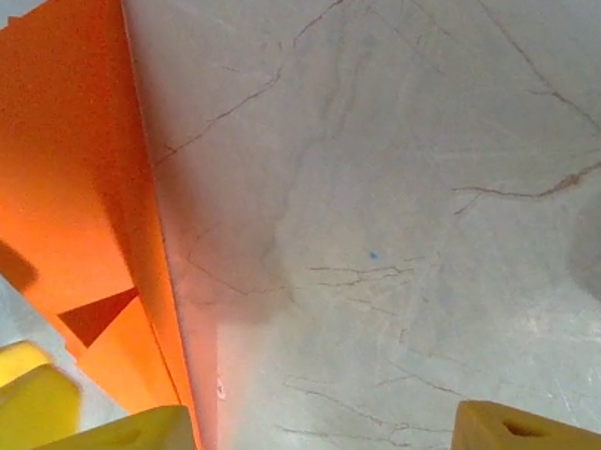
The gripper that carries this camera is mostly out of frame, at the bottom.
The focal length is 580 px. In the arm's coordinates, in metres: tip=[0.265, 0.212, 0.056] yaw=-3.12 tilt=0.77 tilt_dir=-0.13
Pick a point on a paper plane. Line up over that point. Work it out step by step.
Paper plane: pixel (39, 157)
Where the gripper would land: (471, 324)
Error right in the picture ≈ -0.144 m
Error up in the picture ≈ 0.019 m
Picture right, in the arm's axes = (cos(yaw), sin(yaw)) = (cos(-3.12), sin(-3.12)) = (-1.000, -0.022)
Picture up, in the arm's axes = (-sin(yaw), cos(yaw)) = (0.022, -1.000)
Move = error right × picture right + error up × picture up = -0.144 × (-1.000, -0.022) + 0.019 × (0.022, -1.000) = (0.144, -0.016) m
Target = tip + move = (0.265, 0.212) + (0.144, -0.016) = (0.409, 0.196) m
Distance to move = √(0.144² + (-0.016)²) = 0.145 m
Already lined up (within 0.02 m)? 0.145 ≥ 0.02, so no
